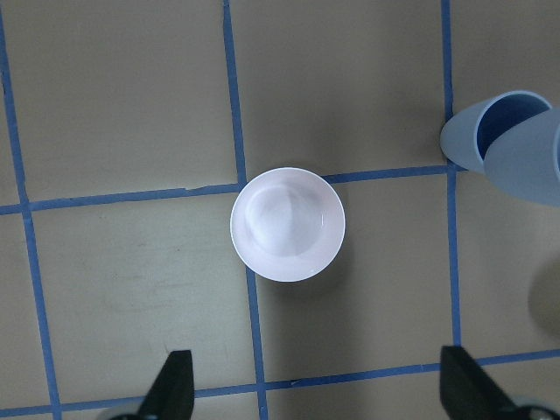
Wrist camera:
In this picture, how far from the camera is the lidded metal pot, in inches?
Not in the image.
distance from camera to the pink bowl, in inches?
18.2
